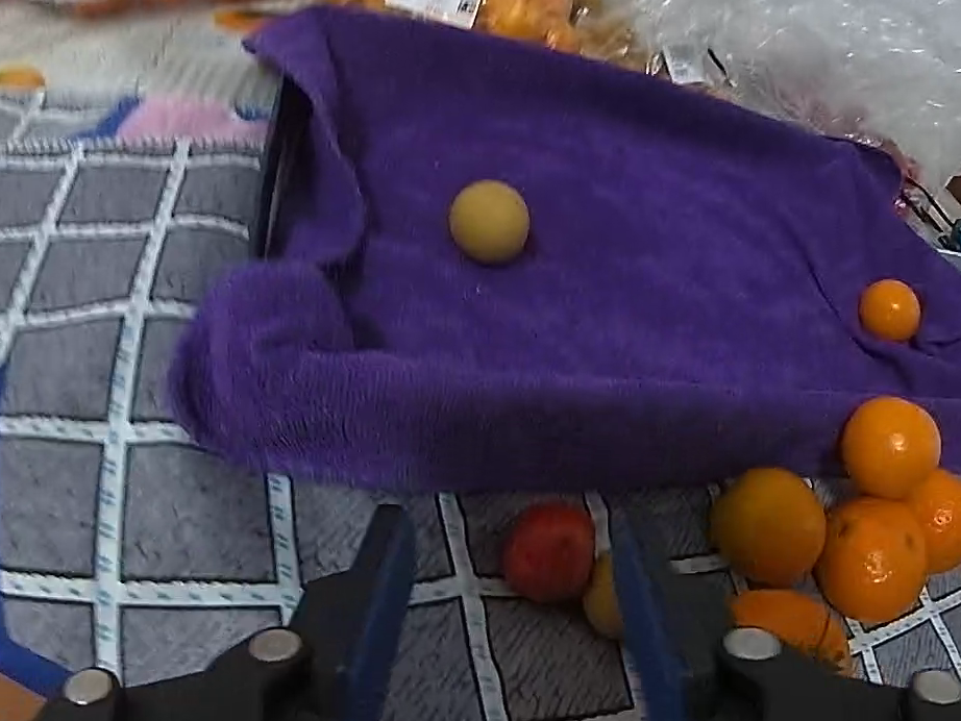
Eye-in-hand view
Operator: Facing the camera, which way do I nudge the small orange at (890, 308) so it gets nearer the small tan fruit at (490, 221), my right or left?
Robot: Right.
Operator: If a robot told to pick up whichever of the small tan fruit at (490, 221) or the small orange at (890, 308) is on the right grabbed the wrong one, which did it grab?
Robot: The small tan fruit.
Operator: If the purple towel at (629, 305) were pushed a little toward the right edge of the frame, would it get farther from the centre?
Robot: Yes.
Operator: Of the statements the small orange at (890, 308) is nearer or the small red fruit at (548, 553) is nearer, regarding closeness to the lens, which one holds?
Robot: The small red fruit is nearer.
